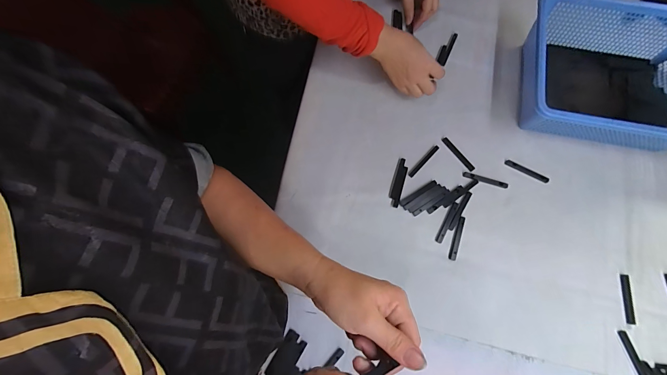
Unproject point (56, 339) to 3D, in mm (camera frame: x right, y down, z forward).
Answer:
(-132, 72, 145)

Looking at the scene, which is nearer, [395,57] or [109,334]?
[109,334]

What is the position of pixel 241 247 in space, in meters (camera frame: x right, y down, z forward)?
(-0.095, 0.062, 0.316)

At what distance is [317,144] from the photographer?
0.55m

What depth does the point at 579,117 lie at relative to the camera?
1.534ft

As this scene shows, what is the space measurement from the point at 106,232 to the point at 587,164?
2.246ft

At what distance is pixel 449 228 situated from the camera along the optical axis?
519 millimetres

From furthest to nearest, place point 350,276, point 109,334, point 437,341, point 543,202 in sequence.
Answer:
point 543,202 → point 437,341 → point 350,276 → point 109,334

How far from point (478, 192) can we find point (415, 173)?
0.372 feet

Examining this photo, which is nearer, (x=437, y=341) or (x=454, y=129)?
(x=437, y=341)

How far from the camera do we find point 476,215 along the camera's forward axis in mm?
523

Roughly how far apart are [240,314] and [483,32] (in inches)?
26.73

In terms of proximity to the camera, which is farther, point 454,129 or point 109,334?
point 454,129

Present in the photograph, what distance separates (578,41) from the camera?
1.967 feet

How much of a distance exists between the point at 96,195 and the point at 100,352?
87 mm

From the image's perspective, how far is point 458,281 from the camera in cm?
49.8

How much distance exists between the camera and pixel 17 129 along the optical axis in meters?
0.15

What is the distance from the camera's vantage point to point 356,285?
26.9cm

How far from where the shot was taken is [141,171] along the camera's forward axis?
20.0 cm

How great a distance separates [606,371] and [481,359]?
19.1 cm

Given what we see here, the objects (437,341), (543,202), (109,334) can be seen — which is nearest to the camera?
(109,334)

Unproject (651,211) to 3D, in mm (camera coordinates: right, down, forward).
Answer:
(546, 41, 523)

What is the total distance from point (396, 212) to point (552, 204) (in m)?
0.27
